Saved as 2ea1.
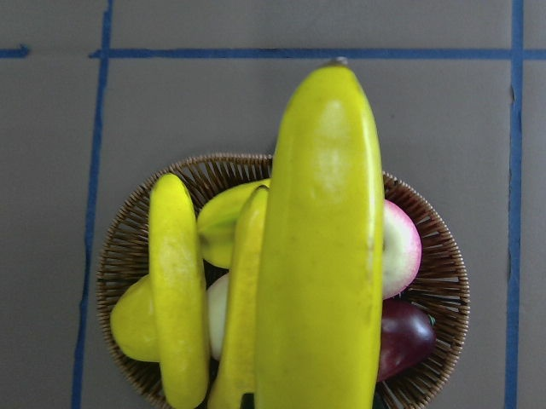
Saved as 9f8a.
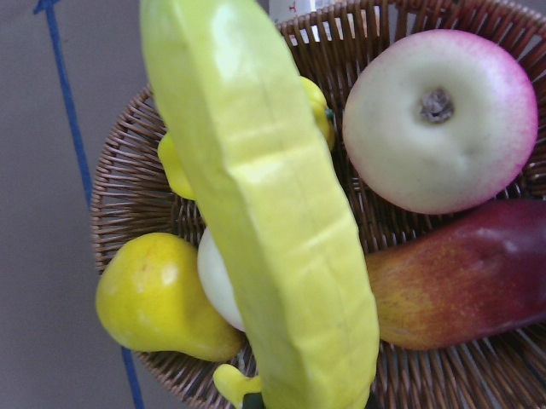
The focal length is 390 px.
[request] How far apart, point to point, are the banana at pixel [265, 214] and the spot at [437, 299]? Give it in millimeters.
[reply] 122
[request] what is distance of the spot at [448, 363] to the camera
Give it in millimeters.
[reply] 229
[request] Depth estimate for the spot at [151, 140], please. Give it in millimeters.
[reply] 267
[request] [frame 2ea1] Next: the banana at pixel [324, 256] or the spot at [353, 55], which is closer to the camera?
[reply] banana at pixel [324, 256]
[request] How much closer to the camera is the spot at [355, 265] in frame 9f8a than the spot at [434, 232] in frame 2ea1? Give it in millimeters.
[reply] 221
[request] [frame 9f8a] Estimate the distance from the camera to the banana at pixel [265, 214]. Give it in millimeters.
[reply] 92
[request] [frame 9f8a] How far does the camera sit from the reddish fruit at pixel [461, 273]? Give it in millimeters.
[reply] 175
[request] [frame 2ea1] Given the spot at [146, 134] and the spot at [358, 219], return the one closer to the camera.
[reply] spot at [358, 219]
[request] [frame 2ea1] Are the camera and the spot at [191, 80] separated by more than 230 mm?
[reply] Yes.
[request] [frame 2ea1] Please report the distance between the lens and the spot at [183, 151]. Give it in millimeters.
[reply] 393
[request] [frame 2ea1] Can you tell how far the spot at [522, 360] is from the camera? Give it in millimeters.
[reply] 345
